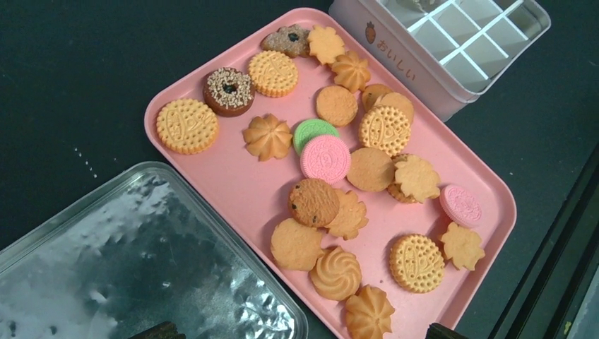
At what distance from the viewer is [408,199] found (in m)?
0.271

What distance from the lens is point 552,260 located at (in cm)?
30.4

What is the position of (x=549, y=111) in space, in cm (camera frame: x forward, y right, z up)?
(37.2, 30.3, 7.4)

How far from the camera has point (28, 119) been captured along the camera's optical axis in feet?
0.770

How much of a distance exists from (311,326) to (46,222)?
0.662 feet

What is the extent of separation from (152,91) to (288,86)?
4.68 inches

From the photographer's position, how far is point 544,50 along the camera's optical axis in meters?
0.408

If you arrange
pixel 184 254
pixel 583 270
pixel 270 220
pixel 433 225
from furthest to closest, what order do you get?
1. pixel 583 270
2. pixel 433 225
3. pixel 270 220
4. pixel 184 254

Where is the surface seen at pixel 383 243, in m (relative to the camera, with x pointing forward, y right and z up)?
(0.266, 0.071, -0.062)

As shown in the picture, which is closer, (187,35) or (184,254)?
(184,254)

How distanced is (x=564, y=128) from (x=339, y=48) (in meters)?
0.296

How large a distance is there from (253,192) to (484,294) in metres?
0.226

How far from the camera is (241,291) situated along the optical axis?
229mm

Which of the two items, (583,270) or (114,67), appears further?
(583,270)

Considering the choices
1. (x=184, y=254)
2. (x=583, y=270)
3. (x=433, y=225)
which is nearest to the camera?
(x=184, y=254)

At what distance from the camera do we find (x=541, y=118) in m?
0.366

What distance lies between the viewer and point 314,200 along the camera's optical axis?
0.792 feet

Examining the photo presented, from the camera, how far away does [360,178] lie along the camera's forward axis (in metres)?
0.270

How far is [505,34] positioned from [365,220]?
0.270 metres

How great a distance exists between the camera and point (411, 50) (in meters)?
0.288

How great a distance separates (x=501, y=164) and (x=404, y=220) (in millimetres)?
143

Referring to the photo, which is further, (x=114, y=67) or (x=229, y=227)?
(x=114, y=67)

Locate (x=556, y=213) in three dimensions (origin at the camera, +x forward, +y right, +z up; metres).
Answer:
(0.324, 0.272, -0.044)
